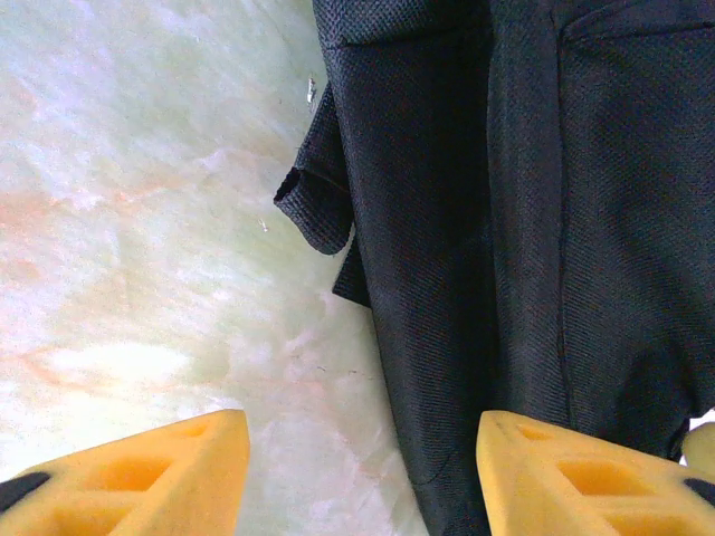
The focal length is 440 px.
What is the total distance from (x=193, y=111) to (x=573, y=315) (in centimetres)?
12.2

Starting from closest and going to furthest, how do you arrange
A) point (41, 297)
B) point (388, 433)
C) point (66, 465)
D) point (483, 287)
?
point (66, 465)
point (41, 297)
point (483, 287)
point (388, 433)

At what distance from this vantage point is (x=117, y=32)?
9.3 centimetres

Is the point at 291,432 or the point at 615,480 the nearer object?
the point at 615,480

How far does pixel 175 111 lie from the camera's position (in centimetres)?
10.4

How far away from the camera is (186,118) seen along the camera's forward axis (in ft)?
0.349

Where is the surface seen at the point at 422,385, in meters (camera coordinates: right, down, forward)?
(0.021, 0.037, 0.139)

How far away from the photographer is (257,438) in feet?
0.451

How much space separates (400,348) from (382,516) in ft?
0.349

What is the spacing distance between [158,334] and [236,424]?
0.038m

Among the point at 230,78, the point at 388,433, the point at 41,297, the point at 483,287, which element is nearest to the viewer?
the point at 41,297

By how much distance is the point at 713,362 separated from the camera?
0.454 feet

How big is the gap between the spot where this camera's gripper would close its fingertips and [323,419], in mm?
68

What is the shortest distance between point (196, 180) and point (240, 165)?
1.4 centimetres

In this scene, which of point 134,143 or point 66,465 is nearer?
point 66,465

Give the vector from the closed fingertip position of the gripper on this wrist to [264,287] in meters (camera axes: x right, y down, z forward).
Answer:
(-0.029, -0.024, 0.035)

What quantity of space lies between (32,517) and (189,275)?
2.56 inches

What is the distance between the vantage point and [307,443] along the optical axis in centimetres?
15.4

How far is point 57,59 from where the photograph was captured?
8.6 centimetres

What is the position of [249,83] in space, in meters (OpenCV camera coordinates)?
(-0.029, -0.049, 0.117)

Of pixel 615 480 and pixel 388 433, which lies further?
pixel 388 433

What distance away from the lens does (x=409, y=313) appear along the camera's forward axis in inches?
4.95

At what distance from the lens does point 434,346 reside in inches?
5.17

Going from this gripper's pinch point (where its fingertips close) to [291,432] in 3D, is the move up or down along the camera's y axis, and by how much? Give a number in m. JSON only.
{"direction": "down", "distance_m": 0.026}

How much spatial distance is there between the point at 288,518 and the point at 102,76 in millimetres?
145

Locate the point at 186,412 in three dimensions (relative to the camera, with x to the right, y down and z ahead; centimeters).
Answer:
(-4.6, 3.9, 11.8)

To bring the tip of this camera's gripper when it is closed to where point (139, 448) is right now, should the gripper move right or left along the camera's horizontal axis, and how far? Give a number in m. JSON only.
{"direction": "left", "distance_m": 0.037}
